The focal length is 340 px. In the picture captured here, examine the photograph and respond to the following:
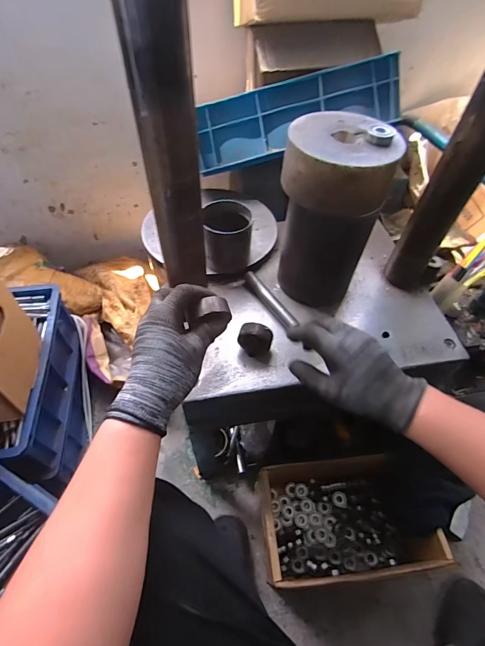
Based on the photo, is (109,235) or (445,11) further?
(109,235)

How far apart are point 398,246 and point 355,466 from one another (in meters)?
0.498

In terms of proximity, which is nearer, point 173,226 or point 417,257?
point 173,226

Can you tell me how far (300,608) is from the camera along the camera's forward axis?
681 millimetres

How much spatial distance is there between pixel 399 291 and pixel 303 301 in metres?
0.177

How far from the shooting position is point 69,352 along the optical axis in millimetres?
832

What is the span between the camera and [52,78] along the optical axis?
2.504ft

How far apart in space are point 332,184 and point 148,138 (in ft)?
0.713

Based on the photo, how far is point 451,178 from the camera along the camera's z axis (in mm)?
470

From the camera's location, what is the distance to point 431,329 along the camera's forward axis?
1.869 feet

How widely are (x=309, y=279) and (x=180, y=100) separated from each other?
316 millimetres

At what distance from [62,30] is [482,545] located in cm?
142.6

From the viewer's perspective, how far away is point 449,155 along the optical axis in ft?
1.495

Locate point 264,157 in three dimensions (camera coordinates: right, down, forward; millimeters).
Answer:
(44, -325, 664)

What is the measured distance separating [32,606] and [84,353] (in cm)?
68.7

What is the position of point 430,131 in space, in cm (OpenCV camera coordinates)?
(39.4, -40.1, 70.7)

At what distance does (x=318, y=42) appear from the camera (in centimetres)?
64.0

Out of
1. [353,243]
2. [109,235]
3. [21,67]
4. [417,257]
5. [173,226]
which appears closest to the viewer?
[173,226]

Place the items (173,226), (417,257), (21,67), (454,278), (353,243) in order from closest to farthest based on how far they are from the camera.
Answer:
(173,226) → (353,243) → (417,257) → (454,278) → (21,67)

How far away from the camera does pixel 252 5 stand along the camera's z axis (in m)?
0.565

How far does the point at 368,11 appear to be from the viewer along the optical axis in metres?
0.608

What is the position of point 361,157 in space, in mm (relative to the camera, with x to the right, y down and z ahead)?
(140, -195, 398)

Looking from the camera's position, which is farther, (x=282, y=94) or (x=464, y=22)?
(x=464, y=22)
